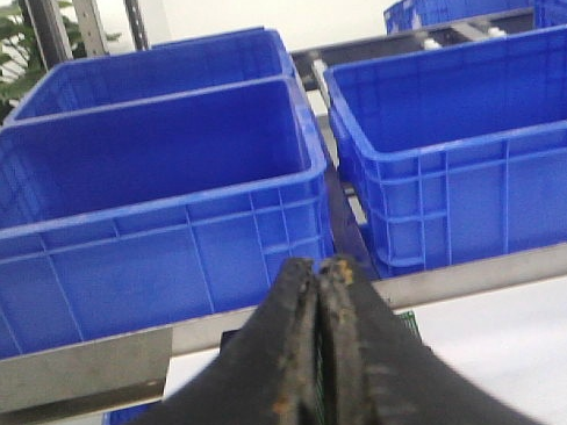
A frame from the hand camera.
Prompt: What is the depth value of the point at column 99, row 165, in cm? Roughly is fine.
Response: 87

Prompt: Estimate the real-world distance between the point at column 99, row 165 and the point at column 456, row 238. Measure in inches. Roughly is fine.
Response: 21

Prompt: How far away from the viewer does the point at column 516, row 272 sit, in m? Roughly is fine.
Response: 0.64

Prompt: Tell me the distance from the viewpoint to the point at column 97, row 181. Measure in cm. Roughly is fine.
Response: 88

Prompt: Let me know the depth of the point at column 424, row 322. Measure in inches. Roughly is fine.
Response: 24

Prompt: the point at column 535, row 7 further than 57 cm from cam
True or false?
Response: True.

